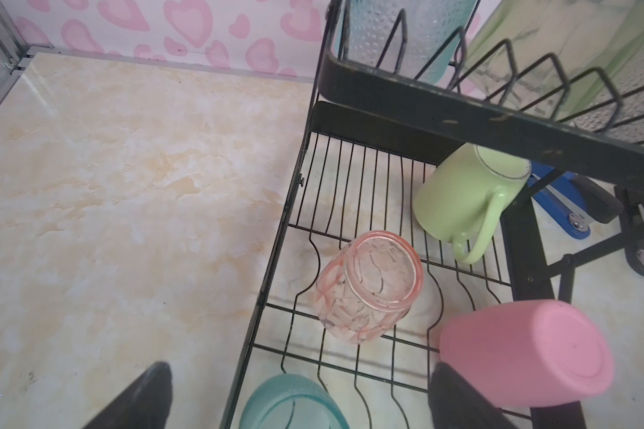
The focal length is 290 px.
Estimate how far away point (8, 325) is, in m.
0.27
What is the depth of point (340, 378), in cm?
28.7
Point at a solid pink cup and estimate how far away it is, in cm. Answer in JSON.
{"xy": [528, 354], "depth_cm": 20.3}
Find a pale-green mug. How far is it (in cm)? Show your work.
Position in the image: (462, 195)
Edge pixels: (431, 174), (500, 215)
Span in pixels = sqrt((500 - 431)^2 + (215 - 174)^2) = 80 px
Physical span: about 8.1 cm
Distance from the camera = focal length * physical span / span in pixels = 290 * 8.1 / 80 = 29.4 cm
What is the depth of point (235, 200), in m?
0.37
